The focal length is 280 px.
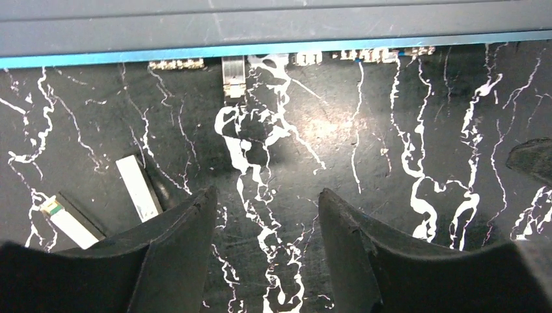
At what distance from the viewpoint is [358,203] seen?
0.235 meters

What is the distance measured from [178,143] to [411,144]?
0.587 feet

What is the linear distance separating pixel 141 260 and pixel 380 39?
0.499 ft

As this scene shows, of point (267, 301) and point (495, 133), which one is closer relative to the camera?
point (495, 133)

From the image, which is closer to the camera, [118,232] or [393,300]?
[393,300]

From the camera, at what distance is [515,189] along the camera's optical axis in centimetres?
24.8

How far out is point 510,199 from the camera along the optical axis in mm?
252

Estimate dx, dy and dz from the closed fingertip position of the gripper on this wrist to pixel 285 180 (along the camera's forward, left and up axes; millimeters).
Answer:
(72, -14, 1)

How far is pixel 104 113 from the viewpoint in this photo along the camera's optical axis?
0.189 meters

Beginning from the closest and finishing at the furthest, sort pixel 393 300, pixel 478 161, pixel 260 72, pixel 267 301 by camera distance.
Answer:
pixel 393 300 → pixel 260 72 → pixel 478 161 → pixel 267 301

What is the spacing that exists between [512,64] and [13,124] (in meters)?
0.357

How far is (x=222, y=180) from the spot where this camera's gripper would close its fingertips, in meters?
0.074

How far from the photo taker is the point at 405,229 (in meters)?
0.250

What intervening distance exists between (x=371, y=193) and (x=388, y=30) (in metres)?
0.130

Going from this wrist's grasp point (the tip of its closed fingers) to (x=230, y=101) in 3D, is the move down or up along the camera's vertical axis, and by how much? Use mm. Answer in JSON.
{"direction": "up", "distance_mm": 58}

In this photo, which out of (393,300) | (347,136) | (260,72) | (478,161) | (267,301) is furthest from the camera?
(267,301)

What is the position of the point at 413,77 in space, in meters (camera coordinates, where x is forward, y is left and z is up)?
(0.204, -0.104, 0.060)

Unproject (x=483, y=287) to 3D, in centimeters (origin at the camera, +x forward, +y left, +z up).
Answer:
(3.9, -3.0, -1.8)

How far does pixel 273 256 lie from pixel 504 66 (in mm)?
234

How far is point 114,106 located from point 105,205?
7.6cm

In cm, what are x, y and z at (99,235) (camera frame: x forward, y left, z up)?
(21.5, 13.2, -5.9)

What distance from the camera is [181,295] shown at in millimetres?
91

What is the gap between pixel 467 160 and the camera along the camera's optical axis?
0.232 metres

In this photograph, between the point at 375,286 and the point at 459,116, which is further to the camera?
the point at 459,116

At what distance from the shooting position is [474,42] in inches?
6.17

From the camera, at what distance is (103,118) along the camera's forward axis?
0.623ft

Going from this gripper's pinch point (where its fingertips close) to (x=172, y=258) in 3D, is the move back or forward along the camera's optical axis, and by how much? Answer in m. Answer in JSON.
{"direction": "back", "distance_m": 0.067}
